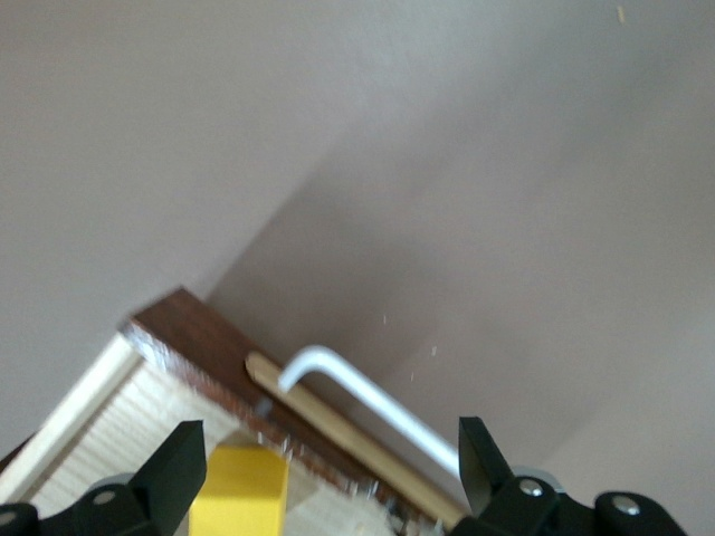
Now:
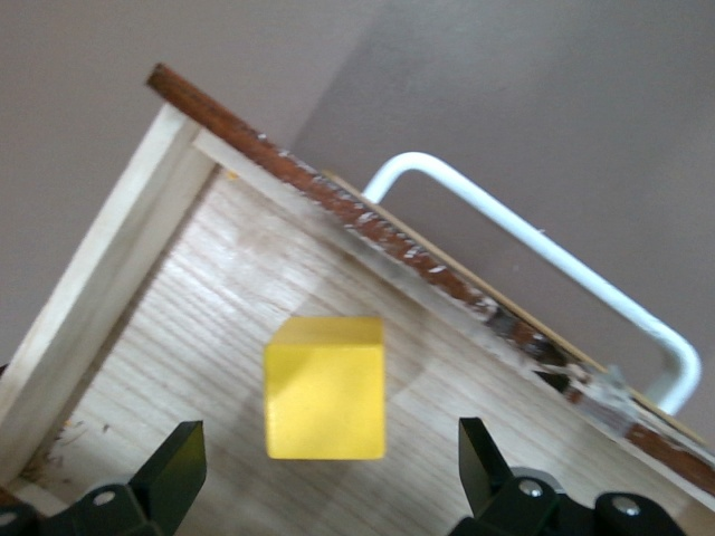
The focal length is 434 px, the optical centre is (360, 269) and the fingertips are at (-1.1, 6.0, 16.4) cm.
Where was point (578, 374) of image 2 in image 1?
[412, 531]
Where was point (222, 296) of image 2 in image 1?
[162, 426]
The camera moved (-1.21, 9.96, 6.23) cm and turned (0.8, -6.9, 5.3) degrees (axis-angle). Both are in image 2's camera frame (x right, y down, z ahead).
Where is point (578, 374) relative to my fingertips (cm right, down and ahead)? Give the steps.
Match in image 1: (412, 531)
Lens distortion: small
Without the rotation = (412, 531) rotated by (-0.8, 6.9, -5.3) degrees = (492, 538)
Parallax in y = 538 − 374 = 164 px
Pixels from centre = 538 − 269 = 269 px
Depth = (focal length × move down − pixels from centre × move ahead) / parallax = (434 × 9.96 − 269 × 6.23) / 164 = (4322.64 − 1675.87) / 164 = 2646.77 / 164 = 16.1 cm
Right of the camera = (x − centre x) × depth / focal length = (578 − 360) × 16.1 / 434 = 8.1 cm
Down from the camera = (y − centre y) × depth / focal length = (374 − 269) × 16.1 / 434 = 3.9 cm
From the fingertips = (right, down, depth) − fingertips = (8.1, 3.9, 16.1) − (-1.1, 6.0, 16.4) = (9.2, -2.1, -0.3) cm
Between the fingers? no
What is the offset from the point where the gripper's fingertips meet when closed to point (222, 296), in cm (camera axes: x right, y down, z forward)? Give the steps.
Match in image 1: (162, 426)
Lens distortion: small
Without the rotation = (162, 426) rotated by (-0.8, 6.9, -5.3) degrees = (236, 440)
Parallax in y = 440 − 296 = 144 px
Pixels from centre = 440 − 269 = 171 px
Depth = (focal length × move down − pixels from centre × move ahead) / parallax = (434 × 9.96 − 171 × 6.23) / 144 = (4322.64 − 1065.33) / 144 = 3257.31 / 144 = 22.6 cm
Right of the camera = (x − centre x) × depth / focal length = (222 − 360) × 22.6 / 434 = -7.2 cm
Down from the camera = (y − centre y) × depth / focal length = (296 − 269) × 22.6 / 434 = 1.4 cm
From the fingertips = (right, down, depth) − fingertips = (-7.2, 1.4, 22.6) − (-1.1, 6.0, 16.4) = (-6.1, -4.6, 6.2) cm
Between the fingers? no
